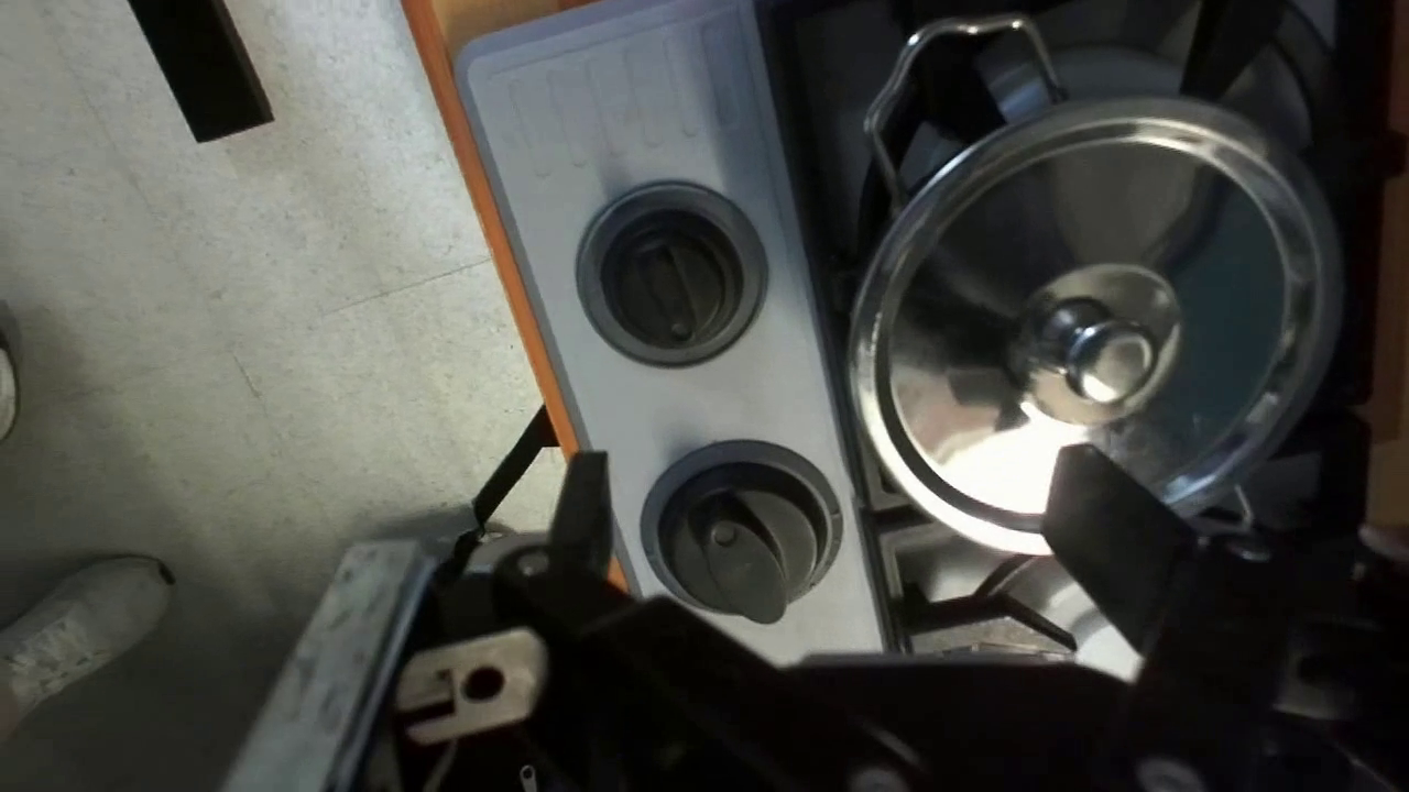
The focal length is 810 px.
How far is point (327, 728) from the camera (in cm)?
8.2
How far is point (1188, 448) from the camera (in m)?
0.183
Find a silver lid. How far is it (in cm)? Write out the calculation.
Pixel: (1098, 304)
Opposite edges: (853, 381), (1338, 252)
Apparent span = √((1338 − 853)² + (381 − 252)²) = 502 px
Actual span ≈ 10.1 cm
Depth = focal length × actual span / apparent span = 810 × 10.1 / 502 = 16.3 cm
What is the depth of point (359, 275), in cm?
90.6
